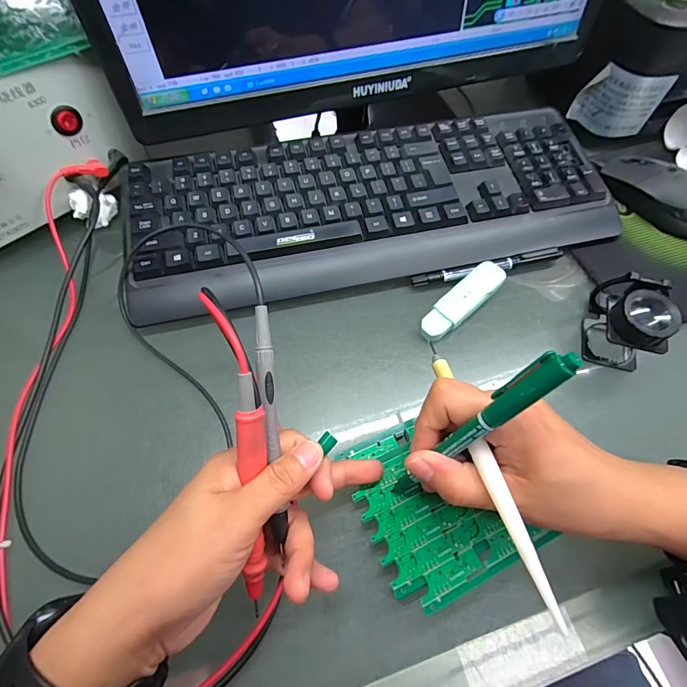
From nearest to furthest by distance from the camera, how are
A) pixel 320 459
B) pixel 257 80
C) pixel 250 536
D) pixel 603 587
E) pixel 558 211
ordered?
pixel 250 536
pixel 320 459
pixel 603 587
pixel 257 80
pixel 558 211

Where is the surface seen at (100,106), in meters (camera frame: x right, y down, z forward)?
(-0.204, -0.199, 0.328)

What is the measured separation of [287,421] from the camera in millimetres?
279

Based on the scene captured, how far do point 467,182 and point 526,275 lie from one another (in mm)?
102

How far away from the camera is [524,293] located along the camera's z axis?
34.7 centimetres

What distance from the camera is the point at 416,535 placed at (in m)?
0.233

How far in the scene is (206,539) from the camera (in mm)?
170

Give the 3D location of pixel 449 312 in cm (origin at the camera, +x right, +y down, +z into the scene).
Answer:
(8.5, -2.5, 31.3)

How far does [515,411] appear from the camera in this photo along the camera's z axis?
17.6cm

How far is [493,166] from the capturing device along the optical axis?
0.375 m

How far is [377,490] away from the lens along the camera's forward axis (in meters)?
0.245

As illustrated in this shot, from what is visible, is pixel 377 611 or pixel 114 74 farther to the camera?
pixel 114 74

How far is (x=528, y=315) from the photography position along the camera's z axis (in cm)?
33.5

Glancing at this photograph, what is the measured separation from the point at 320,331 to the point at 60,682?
23.7cm

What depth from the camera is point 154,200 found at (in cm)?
33.5

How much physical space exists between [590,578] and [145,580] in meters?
0.255

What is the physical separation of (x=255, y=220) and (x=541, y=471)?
10.97 inches

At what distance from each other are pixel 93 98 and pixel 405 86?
27.0 cm

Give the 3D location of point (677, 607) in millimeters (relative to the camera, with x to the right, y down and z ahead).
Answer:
(172, 136, 200)

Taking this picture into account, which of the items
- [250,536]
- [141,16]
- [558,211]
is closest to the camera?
[250,536]

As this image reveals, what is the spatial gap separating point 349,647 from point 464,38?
47.9 centimetres

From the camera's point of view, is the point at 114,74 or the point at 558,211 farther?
the point at 558,211

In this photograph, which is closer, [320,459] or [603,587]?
[320,459]
